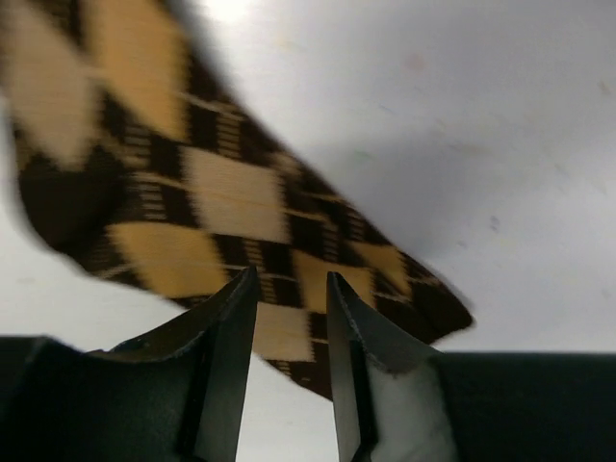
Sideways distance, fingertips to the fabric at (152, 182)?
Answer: 5.7 cm to the left.
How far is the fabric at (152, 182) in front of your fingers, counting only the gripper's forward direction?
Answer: Around 3.0 cm.
